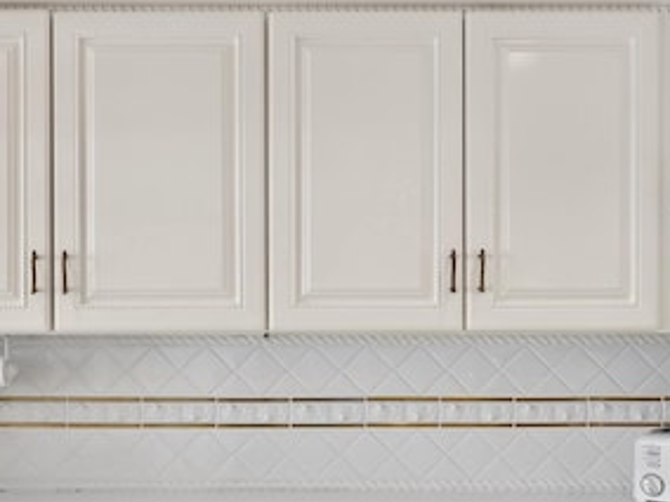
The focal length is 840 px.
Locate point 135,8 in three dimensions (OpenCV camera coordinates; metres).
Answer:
(-0.51, -0.60, 2.14)

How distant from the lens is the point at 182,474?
2331mm

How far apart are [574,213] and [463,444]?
28.4 inches

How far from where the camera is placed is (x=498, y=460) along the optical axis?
241cm

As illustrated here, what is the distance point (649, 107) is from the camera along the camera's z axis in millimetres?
2216

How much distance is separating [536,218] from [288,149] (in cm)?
64

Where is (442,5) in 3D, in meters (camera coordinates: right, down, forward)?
(0.26, -0.61, 2.21)

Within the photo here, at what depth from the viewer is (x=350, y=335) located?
2371 mm

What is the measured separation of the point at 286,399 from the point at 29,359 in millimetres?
749

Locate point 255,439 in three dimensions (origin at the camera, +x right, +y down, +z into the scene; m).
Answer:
(-0.23, 0.54, 2.37)

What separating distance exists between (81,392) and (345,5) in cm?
127

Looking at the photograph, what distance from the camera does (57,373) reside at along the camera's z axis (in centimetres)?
234

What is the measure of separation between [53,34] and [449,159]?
40.9 inches

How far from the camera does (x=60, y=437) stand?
2.32 metres

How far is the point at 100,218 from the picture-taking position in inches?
81.6

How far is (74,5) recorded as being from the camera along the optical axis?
84.0 inches

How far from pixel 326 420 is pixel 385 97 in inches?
35.7

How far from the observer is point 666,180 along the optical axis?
2.20 metres
